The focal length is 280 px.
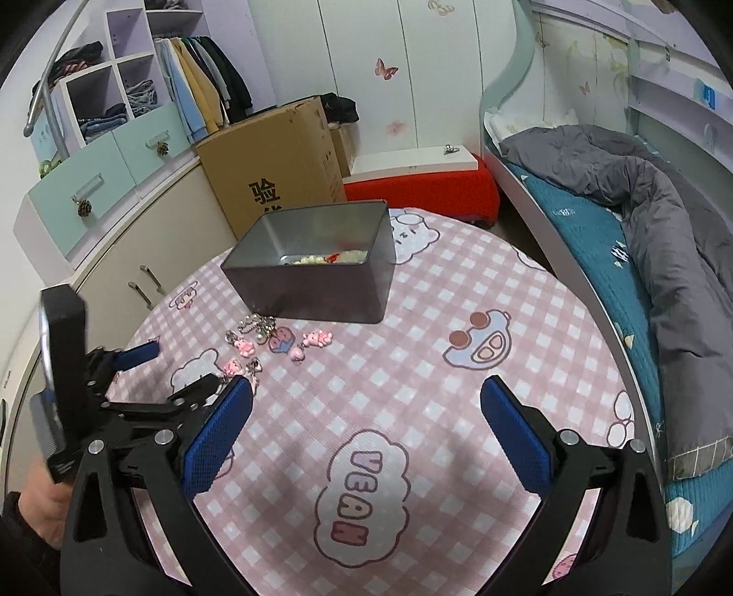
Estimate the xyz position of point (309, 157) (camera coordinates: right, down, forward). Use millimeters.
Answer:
(-190, -477, 856)

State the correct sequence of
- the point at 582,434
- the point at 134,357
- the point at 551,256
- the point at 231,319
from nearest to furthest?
the point at 582,434, the point at 134,357, the point at 231,319, the point at 551,256

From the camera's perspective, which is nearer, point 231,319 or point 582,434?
point 582,434

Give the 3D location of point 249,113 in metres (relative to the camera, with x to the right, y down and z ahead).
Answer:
(-0.609, -0.976, 1.163)

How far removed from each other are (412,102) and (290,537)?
166.1 cm

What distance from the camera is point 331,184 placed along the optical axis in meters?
1.019

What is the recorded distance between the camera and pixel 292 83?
1.158 metres

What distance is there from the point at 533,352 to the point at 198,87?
1.355 meters

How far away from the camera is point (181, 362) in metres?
0.254

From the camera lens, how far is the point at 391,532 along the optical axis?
0.128 m

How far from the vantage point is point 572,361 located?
0.576ft

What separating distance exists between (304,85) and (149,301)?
1301mm

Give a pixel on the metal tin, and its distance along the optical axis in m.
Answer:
(316, 274), 0.212 m

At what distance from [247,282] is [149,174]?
0.912m

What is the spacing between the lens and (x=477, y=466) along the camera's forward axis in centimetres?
14.7

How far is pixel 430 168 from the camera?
1.232 metres

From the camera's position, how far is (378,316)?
0.239 metres

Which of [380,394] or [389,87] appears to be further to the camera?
[389,87]
